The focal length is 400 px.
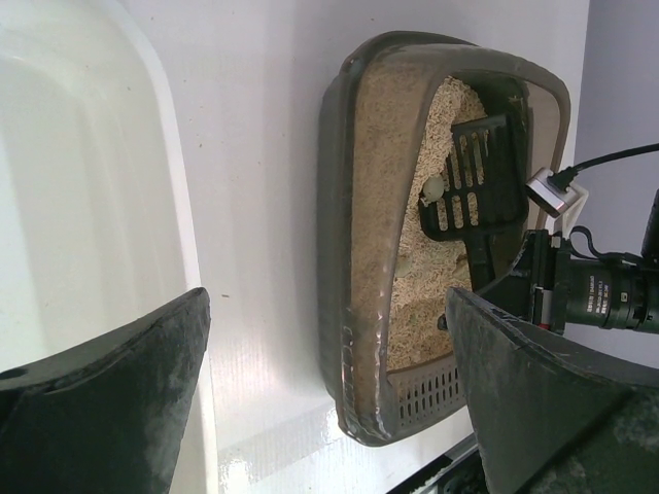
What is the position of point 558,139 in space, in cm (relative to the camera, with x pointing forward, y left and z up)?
(38.2, -21.7, 10.4)

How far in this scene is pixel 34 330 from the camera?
239 millimetres

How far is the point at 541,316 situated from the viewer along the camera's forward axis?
0.336 metres

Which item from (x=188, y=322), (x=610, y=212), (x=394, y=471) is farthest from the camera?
(x=610, y=212)

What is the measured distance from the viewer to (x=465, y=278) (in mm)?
470

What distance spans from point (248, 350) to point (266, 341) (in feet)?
0.056

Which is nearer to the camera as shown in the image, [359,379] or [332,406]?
[359,379]

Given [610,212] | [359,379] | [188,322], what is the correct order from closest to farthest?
[188,322], [359,379], [610,212]

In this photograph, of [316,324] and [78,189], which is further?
[316,324]

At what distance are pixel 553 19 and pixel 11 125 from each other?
623mm

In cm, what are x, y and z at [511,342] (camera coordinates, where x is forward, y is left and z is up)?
(9.6, -4.3, -2.3)

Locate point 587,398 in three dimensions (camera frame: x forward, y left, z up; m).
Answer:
(0.068, -0.044, -0.026)

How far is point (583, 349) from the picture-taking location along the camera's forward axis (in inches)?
3.51

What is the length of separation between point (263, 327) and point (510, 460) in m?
0.262

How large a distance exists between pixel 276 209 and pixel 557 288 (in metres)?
0.241

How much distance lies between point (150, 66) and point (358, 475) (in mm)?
440

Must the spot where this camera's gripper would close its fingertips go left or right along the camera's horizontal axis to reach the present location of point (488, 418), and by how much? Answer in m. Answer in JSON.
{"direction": "right", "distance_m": 0.045}

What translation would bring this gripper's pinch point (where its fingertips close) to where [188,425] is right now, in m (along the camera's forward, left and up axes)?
(0.093, 0.085, -0.090)

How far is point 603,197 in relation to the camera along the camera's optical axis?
2.248ft

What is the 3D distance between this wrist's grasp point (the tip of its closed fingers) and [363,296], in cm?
15.5

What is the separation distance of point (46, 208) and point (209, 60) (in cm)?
14.3

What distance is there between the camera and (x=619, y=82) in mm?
639

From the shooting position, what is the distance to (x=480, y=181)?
0.410 m

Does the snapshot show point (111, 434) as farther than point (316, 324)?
No

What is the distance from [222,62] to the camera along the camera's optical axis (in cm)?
28.4

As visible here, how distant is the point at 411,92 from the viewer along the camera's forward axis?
26.2 cm

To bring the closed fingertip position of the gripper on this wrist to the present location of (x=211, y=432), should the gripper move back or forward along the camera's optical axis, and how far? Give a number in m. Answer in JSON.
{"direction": "forward", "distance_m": 0.086}
